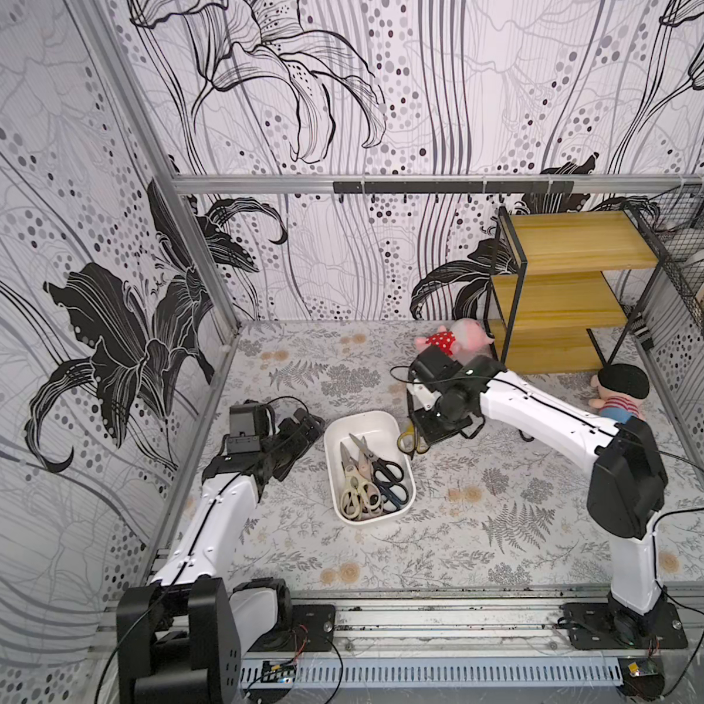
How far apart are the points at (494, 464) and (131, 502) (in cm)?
75.0
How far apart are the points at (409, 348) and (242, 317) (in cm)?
50.8
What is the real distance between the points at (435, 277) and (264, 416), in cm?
63.5
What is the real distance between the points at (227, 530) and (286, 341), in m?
0.756
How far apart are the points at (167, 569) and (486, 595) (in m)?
0.579
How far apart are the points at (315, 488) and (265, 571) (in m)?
0.180
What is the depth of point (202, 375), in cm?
112.8
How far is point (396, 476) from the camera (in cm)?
92.9
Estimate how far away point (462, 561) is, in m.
0.827
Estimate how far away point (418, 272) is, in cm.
115.5
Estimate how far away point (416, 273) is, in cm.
115.7
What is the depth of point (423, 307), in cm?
124.4
